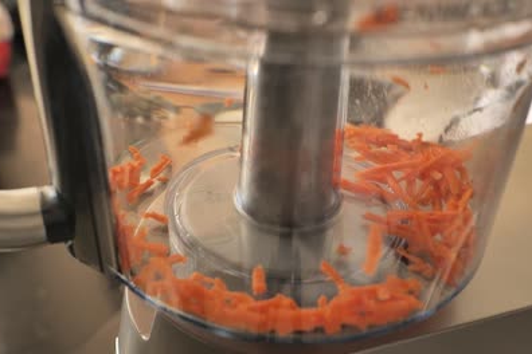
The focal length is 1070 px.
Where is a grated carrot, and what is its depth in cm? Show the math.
Pixel: (374, 250)
Edges: (370, 274), (378, 225)
Apparent span = √((378 − 370)² + (274 − 225)²) = 50 px
Real span ≈ 2.2 cm
Distance = focal length × real span ÷ apparent span = 1070 × 2.2 ÷ 50 = 47.1 cm
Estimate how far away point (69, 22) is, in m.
0.422
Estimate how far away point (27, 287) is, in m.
0.540
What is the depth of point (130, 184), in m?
0.498
